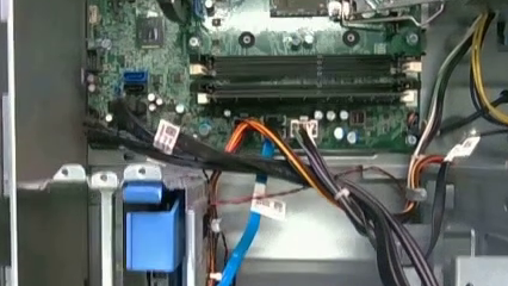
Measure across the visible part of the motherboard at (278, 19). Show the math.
True size ≈ 24.4 cm
Edge pixels: (88, 19), (423, 19)
Size in the image = 423 - 88 = 335 px
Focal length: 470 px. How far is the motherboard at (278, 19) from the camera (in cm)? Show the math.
Distance from the camera = focal length × true size / size in the image = 470 × 24.4 / 335 = 34.2 cm
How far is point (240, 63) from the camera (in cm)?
34.3
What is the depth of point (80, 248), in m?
0.355
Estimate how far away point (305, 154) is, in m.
0.305
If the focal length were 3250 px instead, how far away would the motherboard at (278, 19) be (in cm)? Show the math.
Distance from the camera = focal length × true size / size in the image = 3250 × 24.4 / 335 = 236.7 cm
